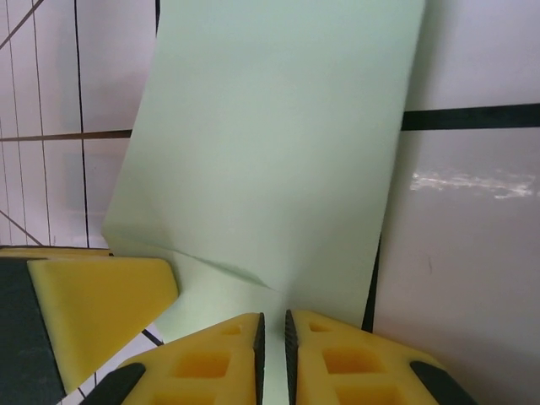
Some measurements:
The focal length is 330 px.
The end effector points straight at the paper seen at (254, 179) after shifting 1 cm to the left and 3 cm up.
